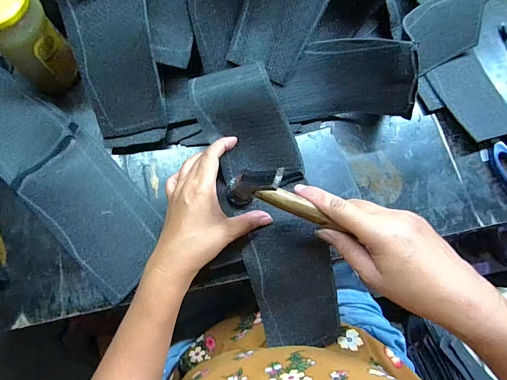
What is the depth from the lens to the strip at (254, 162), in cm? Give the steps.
Edges: (227, 69), (309, 346)
Real size parallel to the image plane ~ 33.3 cm
Size in the image = sqrt((309 - 227)**2 + (346 - 69)**2) = 289 px
Focal length ~ 300 px
Depth = focal length * real size / size in the image = 300 * 33.3 / 289 = 34.6 cm
